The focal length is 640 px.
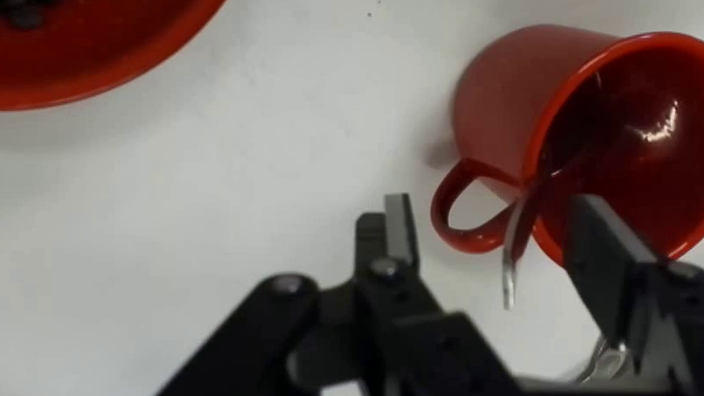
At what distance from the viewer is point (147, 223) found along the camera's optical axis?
10.93 inches

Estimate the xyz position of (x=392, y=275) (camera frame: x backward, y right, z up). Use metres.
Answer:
(-0.125, 0.008, -0.015)

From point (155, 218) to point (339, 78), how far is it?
99 mm

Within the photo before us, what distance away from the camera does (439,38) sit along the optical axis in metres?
0.275

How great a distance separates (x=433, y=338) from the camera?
99mm

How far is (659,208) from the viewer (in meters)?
0.248

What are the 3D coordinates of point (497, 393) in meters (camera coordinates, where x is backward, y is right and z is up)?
(-0.088, 0.020, -0.027)

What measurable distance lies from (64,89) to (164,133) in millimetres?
73

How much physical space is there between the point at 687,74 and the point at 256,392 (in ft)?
0.656

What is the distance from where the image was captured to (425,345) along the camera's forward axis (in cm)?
9.8

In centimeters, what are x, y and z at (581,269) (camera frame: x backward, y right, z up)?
(-16.2, 5.8, -1.8)

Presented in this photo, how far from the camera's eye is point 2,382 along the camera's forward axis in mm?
290

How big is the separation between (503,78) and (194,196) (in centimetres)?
13.9

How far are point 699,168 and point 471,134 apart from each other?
8.8 centimetres

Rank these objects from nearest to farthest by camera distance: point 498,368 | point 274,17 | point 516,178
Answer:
point 498,368 → point 516,178 → point 274,17

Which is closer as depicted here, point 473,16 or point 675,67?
point 675,67

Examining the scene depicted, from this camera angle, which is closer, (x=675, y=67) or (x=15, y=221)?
(x=675, y=67)

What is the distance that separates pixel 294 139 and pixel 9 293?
0.136 m

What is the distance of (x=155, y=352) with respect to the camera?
30.1 cm

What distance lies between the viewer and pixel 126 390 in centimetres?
30.5

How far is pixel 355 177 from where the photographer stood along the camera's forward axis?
0.290 m

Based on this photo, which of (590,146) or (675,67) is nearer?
(675,67)

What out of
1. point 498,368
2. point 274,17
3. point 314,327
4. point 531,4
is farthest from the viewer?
point 531,4
